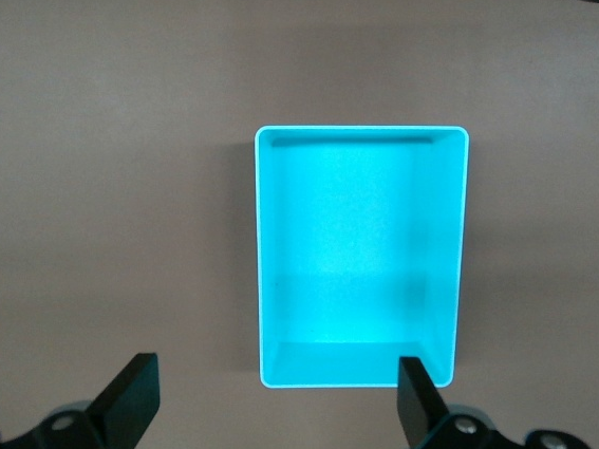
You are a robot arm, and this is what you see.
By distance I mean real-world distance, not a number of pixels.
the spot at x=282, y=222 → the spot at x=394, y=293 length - 19.0 centimetres
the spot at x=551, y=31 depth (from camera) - 52.1 centimetres
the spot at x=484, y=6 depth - 51.7 centimetres
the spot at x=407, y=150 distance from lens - 55.1 centimetres
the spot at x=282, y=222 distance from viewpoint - 57.2 centimetres
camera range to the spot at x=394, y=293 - 58.5 centimetres
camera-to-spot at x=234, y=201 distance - 57.0 centimetres
